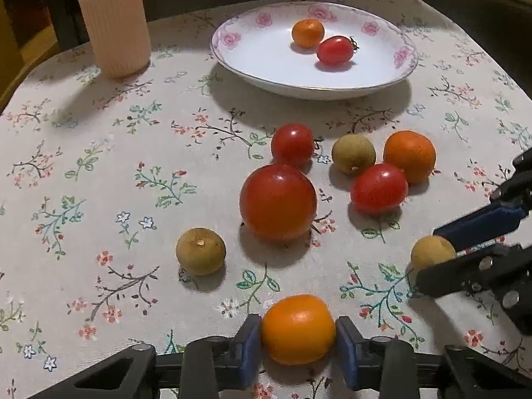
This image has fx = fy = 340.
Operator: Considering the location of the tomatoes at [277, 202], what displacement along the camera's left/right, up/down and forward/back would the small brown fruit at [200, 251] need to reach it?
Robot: Right by 3.9 centimeters / up by 2.5 centimeters / forward by 0.3 centimeters.
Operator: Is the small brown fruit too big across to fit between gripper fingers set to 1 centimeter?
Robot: Yes.
